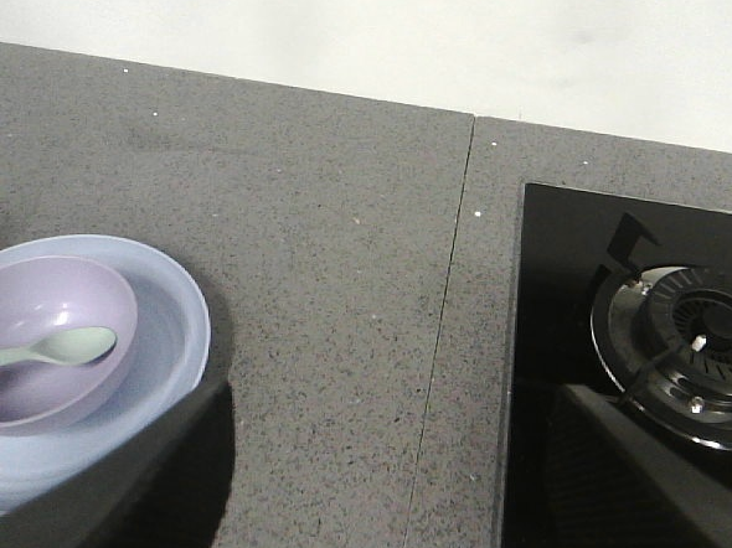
Would the gripper still be short of the round gas burner at pixel [692, 342] after advancing 10 cm in the direction it points?
A: No B: Yes
B
How far must the end effector move forward until its tips are level with the lavender bowl at pixel [51, 294]?
A: 15.1 cm B: 32.1 cm
B
What's the left-right separation from the fingertips to the round gas burner at pixel [692, 342]?
A: 22.2 cm left B: 22.2 cm right
B
Should the TCP slide left or right to align with the lavender bowl at pixel [51, 294]?
A: left B: right
A
